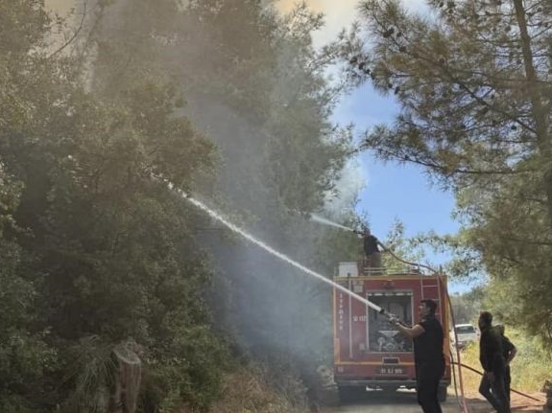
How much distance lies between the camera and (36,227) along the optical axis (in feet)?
22.8

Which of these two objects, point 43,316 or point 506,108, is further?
point 506,108

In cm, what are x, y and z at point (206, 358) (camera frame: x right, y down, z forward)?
(-98, 216, 879)

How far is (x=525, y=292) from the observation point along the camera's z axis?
29.6 feet

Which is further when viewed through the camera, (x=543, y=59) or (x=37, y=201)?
(x=543, y=59)

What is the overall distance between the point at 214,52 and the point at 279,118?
2.21 m

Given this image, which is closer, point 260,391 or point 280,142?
point 260,391

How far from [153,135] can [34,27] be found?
73.9 inches

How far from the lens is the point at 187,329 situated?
8.93m

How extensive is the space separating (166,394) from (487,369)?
13.2 feet

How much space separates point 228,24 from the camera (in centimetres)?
1308

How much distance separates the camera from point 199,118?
1279 centimetres

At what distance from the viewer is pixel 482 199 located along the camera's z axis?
1021 cm

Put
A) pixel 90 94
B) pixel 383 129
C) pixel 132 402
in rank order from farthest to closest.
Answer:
1. pixel 383 129
2. pixel 90 94
3. pixel 132 402

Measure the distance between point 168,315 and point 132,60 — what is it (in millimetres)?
3911

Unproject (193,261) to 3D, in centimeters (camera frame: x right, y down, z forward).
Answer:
(-128, 85, 961)

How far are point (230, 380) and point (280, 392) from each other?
2.23m

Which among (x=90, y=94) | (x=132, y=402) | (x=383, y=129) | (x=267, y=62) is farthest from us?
(x=267, y=62)

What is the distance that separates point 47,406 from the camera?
6.00 metres

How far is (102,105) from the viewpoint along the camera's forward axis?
702 centimetres

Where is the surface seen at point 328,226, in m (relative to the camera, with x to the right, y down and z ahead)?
(1.49, 0.57, 17.49)

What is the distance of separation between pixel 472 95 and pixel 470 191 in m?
1.73

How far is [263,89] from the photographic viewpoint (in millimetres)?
13386
